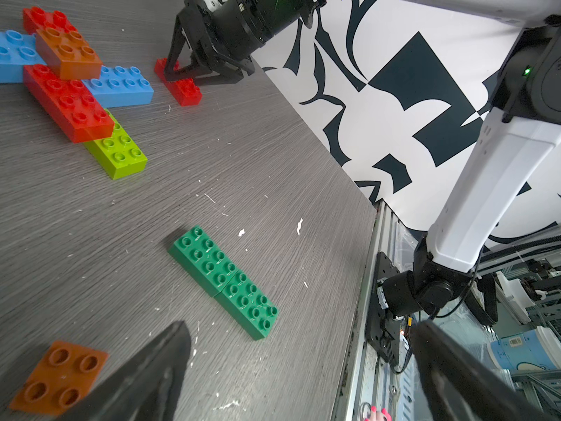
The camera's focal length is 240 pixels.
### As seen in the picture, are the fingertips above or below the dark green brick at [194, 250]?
In the picture, the fingertips are below the dark green brick at [194, 250].

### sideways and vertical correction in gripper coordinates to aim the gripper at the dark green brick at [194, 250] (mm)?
Move 101 millimetres to the left and 56 millimetres down.

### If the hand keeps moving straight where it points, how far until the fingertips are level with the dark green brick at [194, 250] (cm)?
12.4 centimetres forward.

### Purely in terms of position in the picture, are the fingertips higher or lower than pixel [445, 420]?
In the picture, the fingertips appear higher than pixel [445, 420].

